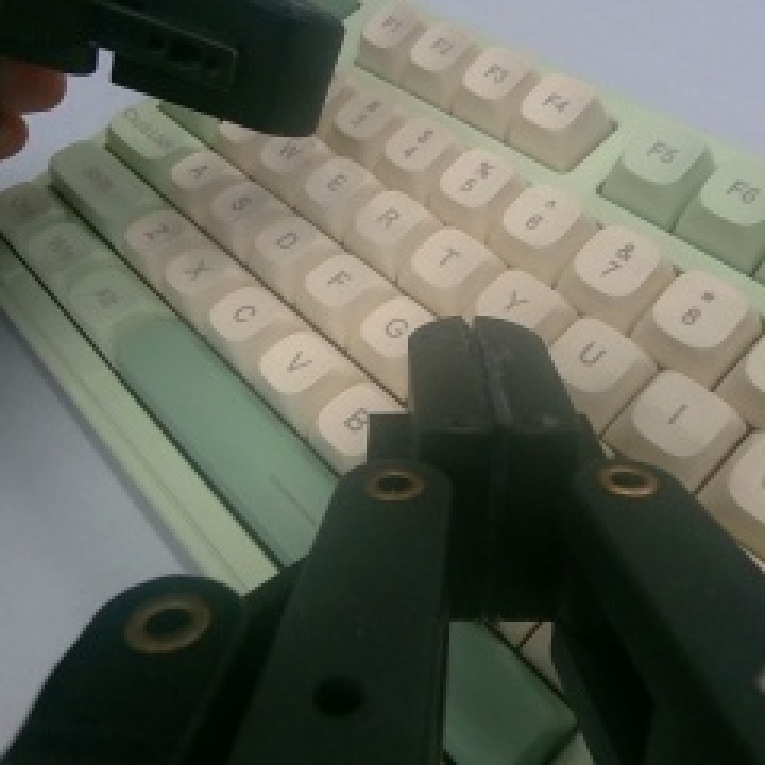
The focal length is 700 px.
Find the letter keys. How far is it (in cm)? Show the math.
Location: (384, 253)
Edges: (365, 258), (413, 202)
Size in pixels = sqrt((413 - 365)^2 + (258 - 202)^2) = 74 px
Actual size: about 1.7 cm
Depth = focal length * actual size / size in pixels = 700 * 1.7 / 74 = 16.1 cm
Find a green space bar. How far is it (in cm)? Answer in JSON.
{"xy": [208, 415], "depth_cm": 13.8}
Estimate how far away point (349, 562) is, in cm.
6.1
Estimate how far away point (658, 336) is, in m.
0.127
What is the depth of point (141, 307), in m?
0.155
